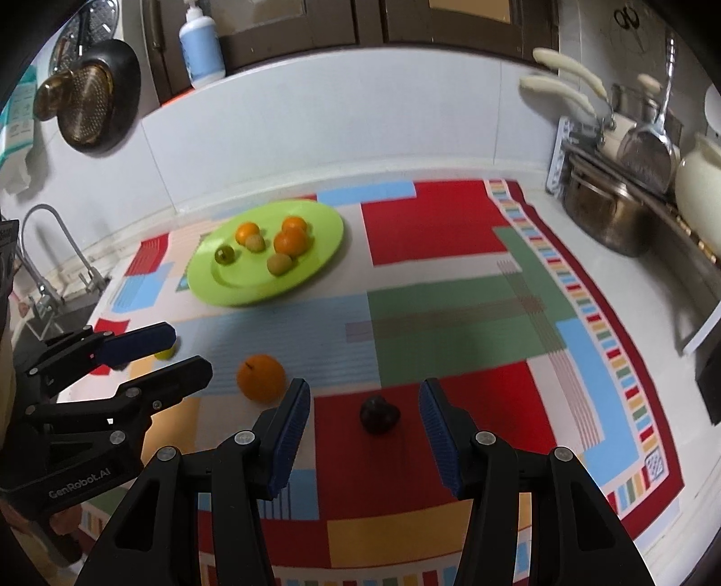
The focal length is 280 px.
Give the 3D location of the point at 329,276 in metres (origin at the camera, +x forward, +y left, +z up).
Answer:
(0.308, 0.040, 0.038)

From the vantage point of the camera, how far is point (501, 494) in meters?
0.051

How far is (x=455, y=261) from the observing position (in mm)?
307

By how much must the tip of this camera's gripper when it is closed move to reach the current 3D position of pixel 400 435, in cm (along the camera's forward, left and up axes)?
(6.0, -2.5, -5.6)

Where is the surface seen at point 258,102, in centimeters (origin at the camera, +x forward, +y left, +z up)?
(30.0, 15.4, 30.3)

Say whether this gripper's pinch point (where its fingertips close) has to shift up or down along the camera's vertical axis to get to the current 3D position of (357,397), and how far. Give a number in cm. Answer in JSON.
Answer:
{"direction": "down", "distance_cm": 3.3}

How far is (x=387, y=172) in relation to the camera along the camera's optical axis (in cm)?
40.3

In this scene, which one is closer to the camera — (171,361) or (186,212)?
(171,361)

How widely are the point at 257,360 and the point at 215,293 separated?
13.5 cm

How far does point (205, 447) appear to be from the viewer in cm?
18.6

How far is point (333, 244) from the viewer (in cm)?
31.5

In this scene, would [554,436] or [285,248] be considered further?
[285,248]

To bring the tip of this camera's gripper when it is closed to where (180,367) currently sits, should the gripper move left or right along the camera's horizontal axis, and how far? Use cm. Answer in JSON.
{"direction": "left", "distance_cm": 9.2}

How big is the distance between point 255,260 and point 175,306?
0.127 m

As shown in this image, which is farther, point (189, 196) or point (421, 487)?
point (189, 196)

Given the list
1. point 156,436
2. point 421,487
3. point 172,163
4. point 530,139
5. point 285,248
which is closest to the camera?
point 421,487

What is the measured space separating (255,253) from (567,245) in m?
0.443

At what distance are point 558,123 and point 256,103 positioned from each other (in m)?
0.520

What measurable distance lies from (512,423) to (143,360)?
0.386 m

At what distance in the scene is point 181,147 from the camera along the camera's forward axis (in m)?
0.321

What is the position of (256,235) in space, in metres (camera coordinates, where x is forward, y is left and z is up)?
(0.334, 0.141, 0.098)

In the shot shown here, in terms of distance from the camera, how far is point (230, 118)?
0.308m

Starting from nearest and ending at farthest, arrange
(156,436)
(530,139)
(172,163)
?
(156,436) < (172,163) < (530,139)

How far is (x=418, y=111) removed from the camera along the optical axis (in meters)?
0.338

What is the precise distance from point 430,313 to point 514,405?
0.118 m

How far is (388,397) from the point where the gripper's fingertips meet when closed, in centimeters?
8.9

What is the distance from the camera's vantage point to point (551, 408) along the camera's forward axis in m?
0.183
